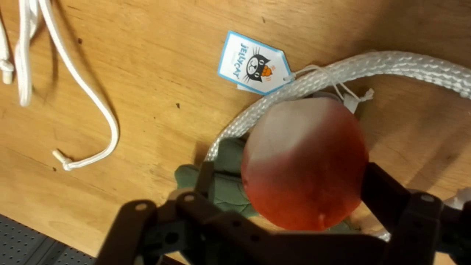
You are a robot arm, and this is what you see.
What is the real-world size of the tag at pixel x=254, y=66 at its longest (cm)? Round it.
Best guess, 5cm.
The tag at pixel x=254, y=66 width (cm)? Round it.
Approximately 3cm.
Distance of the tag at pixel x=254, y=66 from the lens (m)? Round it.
Looks like 0.19m.
